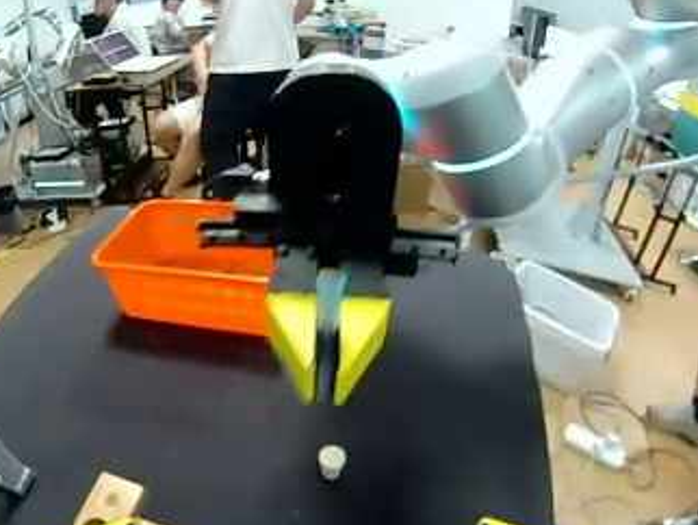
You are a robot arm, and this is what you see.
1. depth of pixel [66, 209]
Maybe 229 cm.
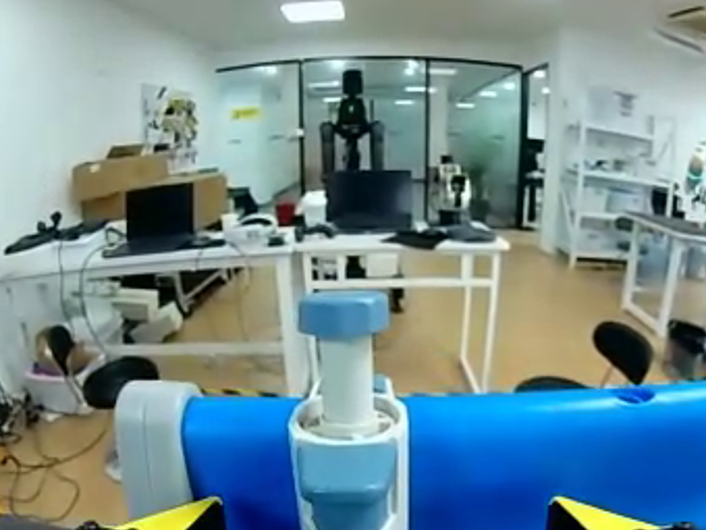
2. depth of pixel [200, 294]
Maybe 346 cm.
